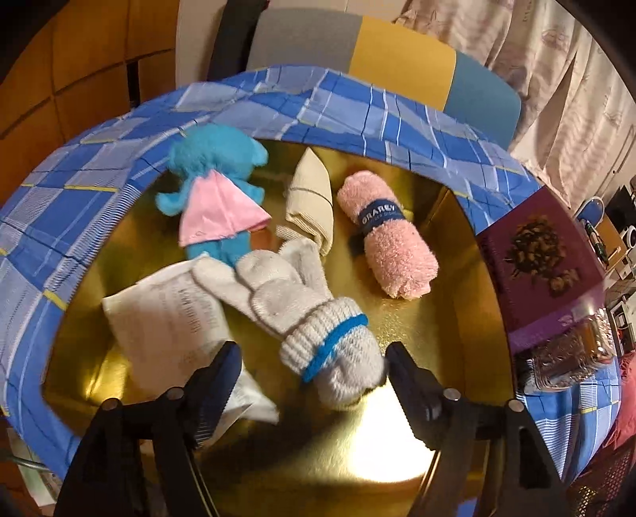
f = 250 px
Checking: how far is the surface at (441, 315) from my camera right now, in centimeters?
18.7
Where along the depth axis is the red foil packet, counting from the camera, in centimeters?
No red foil packet in this image
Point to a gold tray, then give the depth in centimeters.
(457, 318), 18.3 cm
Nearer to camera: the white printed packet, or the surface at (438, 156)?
white printed packet
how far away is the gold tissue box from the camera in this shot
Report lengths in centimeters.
Gold tissue box not found
